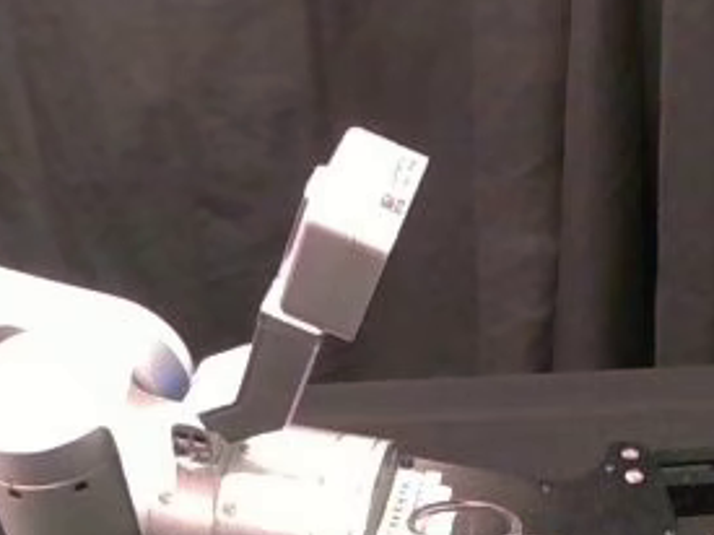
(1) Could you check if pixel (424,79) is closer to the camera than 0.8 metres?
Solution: no
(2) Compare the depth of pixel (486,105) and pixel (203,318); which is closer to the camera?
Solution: pixel (486,105)
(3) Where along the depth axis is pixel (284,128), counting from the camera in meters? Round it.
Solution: 1.2 metres
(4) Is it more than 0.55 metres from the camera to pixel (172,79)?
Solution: yes
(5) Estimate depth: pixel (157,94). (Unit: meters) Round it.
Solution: 1.2 metres
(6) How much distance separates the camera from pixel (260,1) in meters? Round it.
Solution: 1.2 metres
